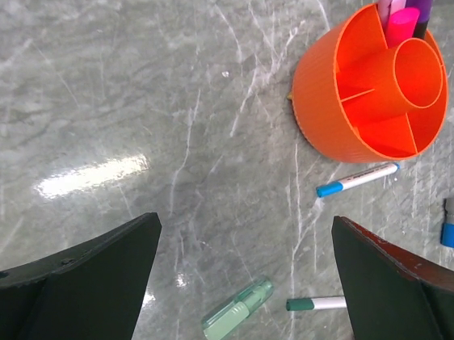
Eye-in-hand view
Scanning the photo from top to bottom, do you reach the pink-capped marker seen at (402, 21) before the green marker seen at (221, 321)?
1: no
2: yes
Answer:
2
A robot computes the horizontal offset from the pink-capped marker seen at (402, 21) to the green marker seen at (221, 321) in image pixels, with x increasing rightward. Is that offset negative or positive?
1: negative
2: positive
Answer:
1
If the gripper moved left, as seen from its wrist camera, would that carry it toward the pink-capped marker seen at (402, 21)?
1: yes
2: no
Answer:
2
